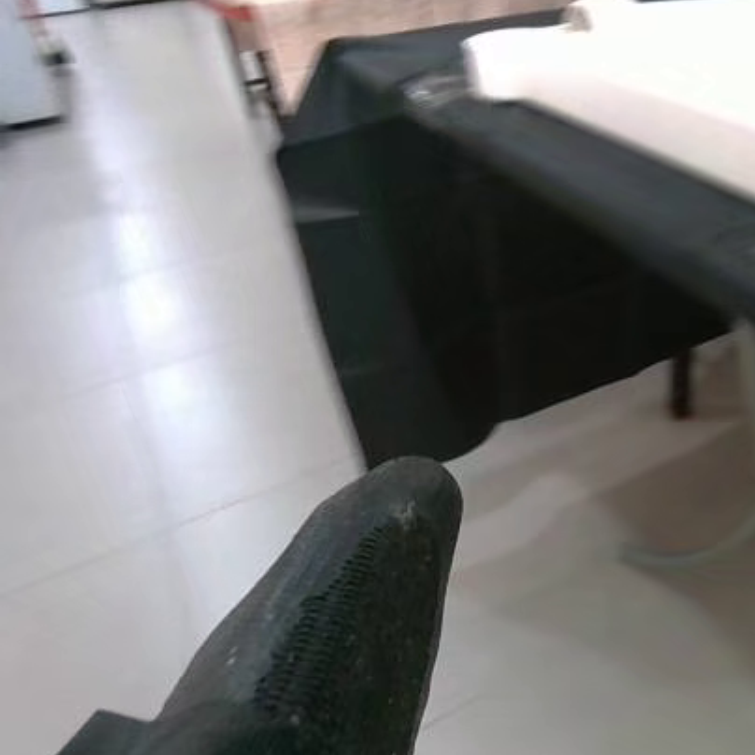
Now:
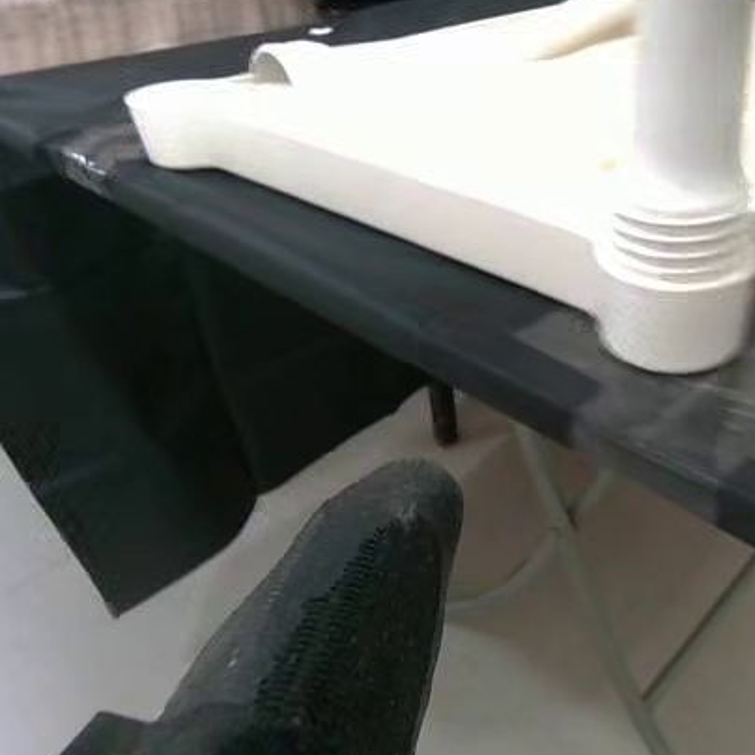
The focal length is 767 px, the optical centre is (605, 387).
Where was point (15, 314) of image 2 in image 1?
[352, 232]
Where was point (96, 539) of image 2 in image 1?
[379, 429]
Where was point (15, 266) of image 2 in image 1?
[358, 192]
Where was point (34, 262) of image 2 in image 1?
[371, 190]
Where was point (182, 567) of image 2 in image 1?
hidden
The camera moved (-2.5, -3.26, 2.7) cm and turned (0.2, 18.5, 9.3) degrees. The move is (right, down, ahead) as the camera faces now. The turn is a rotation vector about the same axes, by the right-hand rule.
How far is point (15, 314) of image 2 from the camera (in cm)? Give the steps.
Same point in image 1: (352, 232)
Lens distortion: small
With the camera's turn undone = (352, 232) rotated by (-0.2, -18.5, -9.3) degrees = (5, 279)
Disparity in y = 279 - 314 = -35 px
Pixels from centre = 279 - 387 = -108 px
Depth = (focal length * move down - pixels from centre * move ahead) / disparity = (767 * (-3.26) - (-108) * 2.7) / (-35) = (-2500.42 - (-291.6)) / (-35) = -2208.82 / (-35) = 63.1 cm
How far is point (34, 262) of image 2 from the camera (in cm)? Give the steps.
Same point in image 1: (371, 190)
Lens distortion: small
With the camera's turn undone = (371, 190) rotated by (-0.2, -18.5, -9.3) degrees = (23, 228)
Disparity in y = 228 - 262 = -34 px
Pixels from centre = 228 - 387 = -159 px
Depth = (focal length * move down - pixels from centre * move ahead) / disparity = (767 * (-3.26) - (-159) * 2.7) / (-34) = (-2500.42 - (-429.3)) / (-34) = -2071.12 / (-34) = 60.9 cm
